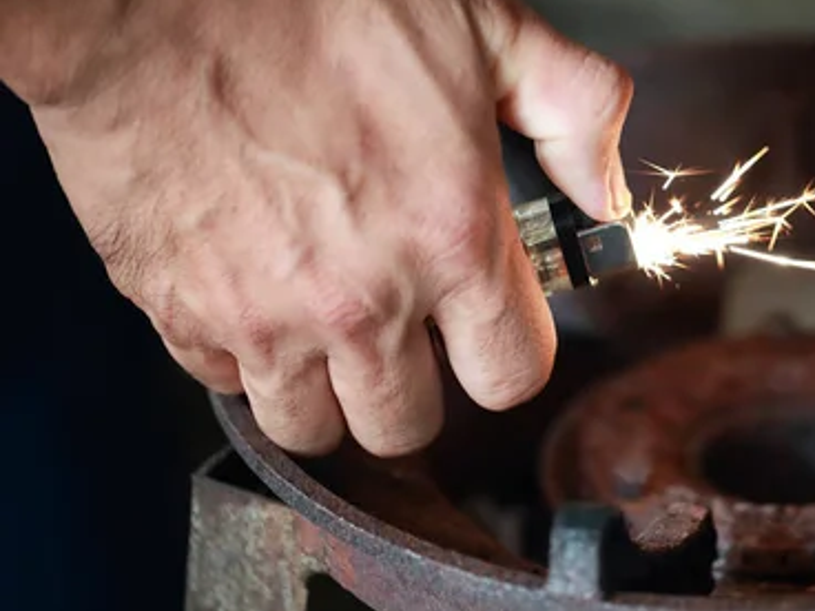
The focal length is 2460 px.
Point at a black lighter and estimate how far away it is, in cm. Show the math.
Position in the image: (559, 226)
Edges: (499, 127), (601, 277)
Size in the image = √((601 − 499)² + (277 − 127)²) = 181 px
True size ≈ 3.8 cm
Depth = focal length × true size / size in the image = 2460 × 3.8 / 181 = 51.6 cm
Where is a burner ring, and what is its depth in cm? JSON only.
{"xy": [787, 452], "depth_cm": 61.1}
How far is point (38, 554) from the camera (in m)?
0.673
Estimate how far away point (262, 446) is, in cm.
51.4
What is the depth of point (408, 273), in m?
0.478
